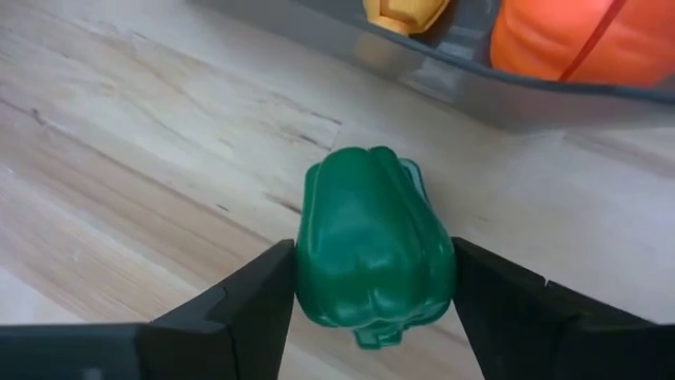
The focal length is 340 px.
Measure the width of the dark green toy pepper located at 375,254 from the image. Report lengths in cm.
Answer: The real-world width of the dark green toy pepper located at 375,254 is close to 4.1 cm.
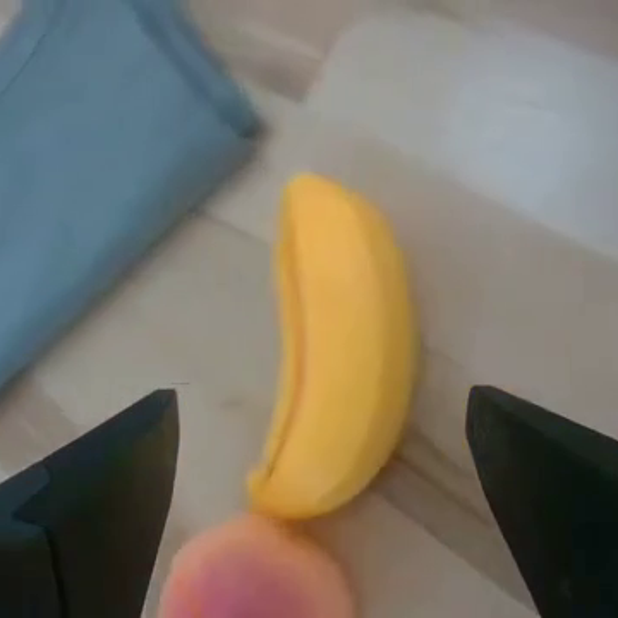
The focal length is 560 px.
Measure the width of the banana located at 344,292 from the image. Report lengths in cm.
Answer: The real-world width of the banana located at 344,292 is close to 3.4 cm.
